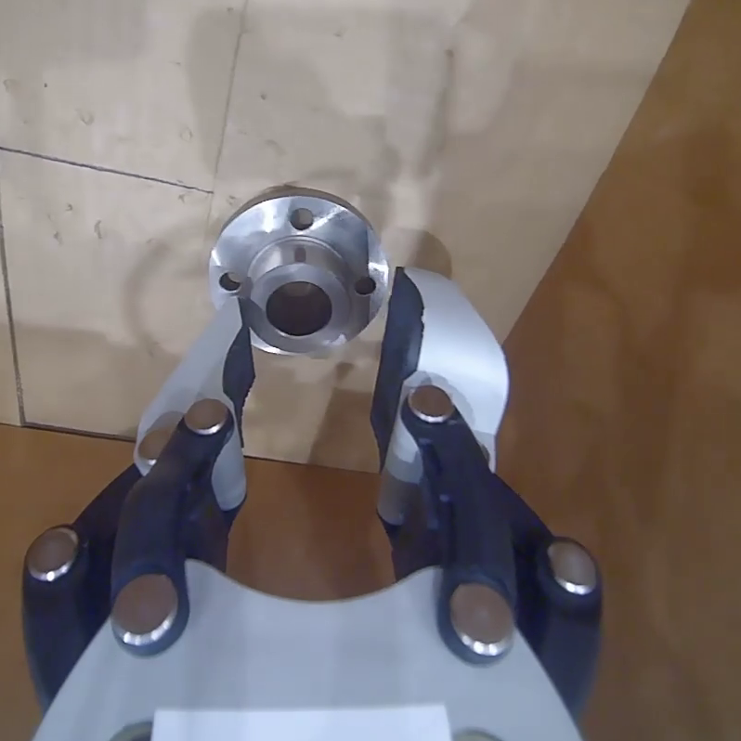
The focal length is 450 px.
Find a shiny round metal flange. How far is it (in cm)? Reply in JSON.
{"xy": [308, 265], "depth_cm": 13.0}
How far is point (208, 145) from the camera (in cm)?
12.4
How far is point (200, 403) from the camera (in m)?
0.091
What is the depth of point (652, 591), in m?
0.095
